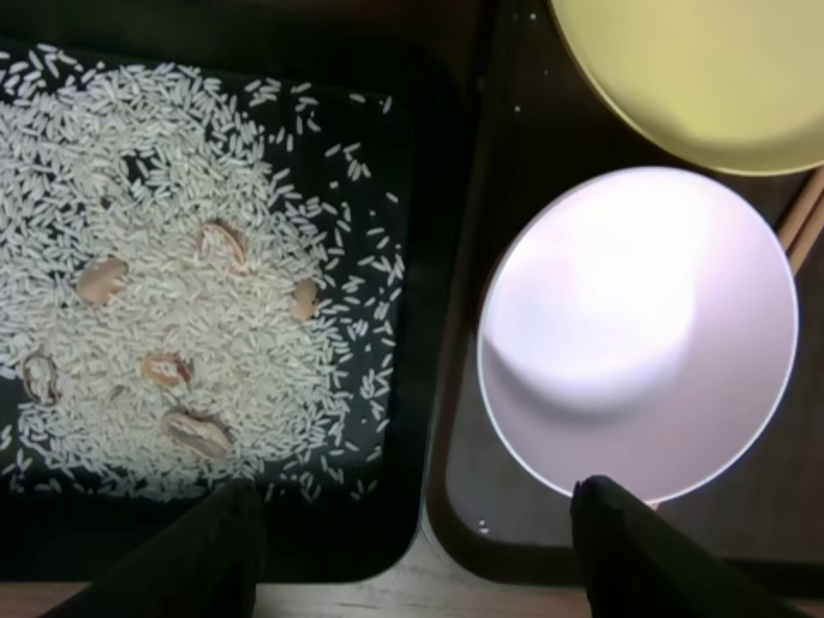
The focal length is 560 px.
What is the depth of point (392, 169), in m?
0.215
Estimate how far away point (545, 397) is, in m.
0.238
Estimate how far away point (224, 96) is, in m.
0.202
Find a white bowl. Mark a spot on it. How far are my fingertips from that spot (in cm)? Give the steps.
Where the fingertips would meet: pixel (409, 507), depth ≈ 9.5 cm
White bowl: pixel (641, 316), depth ≈ 23.6 cm
Ahead = object depth − fingertip depth = 23.6 − 9.5 = 14.1 cm
Right of the fingertips ≈ 9.7 cm
Down from the fingertips ≈ -3.1 cm
Straight-line distance = √(ahead² + right² + down²) = √(14.1² + 9.7² + (-3.1)²) = 17.4 cm
